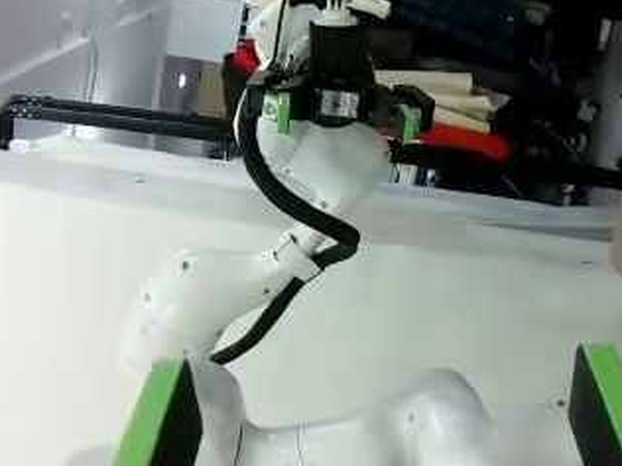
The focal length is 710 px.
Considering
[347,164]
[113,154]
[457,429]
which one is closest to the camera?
[347,164]

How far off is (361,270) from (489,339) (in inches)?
17.01

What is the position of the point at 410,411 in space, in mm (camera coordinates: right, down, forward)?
(124, 230, 890)

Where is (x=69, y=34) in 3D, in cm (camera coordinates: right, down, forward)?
(-129.2, -102.1, 353.6)

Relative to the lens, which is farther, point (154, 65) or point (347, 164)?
point (154, 65)

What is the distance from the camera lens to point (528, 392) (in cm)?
204.5

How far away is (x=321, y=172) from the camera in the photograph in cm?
64.9

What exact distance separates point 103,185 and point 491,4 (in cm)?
115.9

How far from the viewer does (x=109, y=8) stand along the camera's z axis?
4091 mm

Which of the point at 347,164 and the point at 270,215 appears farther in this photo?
the point at 270,215

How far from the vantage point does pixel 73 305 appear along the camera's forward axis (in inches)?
76.55

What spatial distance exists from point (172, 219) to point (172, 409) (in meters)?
1.754

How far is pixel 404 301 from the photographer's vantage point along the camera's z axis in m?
1.921

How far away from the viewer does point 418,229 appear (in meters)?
1.990

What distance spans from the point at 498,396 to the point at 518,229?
1.667ft

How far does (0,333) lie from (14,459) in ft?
1.589

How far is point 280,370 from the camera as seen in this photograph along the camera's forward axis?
1.994 m

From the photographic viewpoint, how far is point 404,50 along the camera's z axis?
1802 mm

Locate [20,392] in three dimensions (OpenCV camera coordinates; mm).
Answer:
(-898, 501, 2055)

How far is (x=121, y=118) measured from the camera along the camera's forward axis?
2077 mm

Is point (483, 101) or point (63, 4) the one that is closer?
point (483, 101)

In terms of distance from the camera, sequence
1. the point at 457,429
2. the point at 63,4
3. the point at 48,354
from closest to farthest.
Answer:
the point at 457,429, the point at 48,354, the point at 63,4

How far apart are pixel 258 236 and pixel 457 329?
610 millimetres
